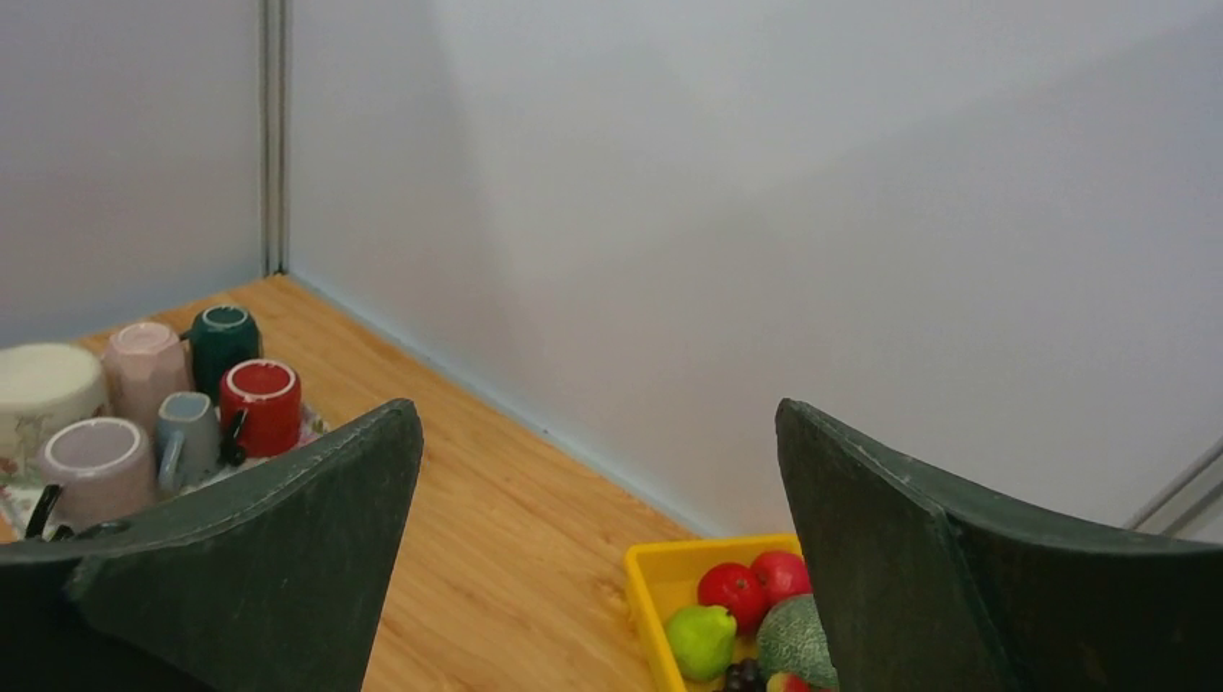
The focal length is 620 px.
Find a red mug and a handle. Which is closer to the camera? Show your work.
Red mug: at (261, 382), depth ≈ 70.6 cm
Handle: at (168, 476), depth ≈ 62.6 cm
Comparison: 62.6 < 70.6
Closer: handle
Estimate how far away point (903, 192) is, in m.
0.596
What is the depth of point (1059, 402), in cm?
59.8
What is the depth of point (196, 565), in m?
0.068
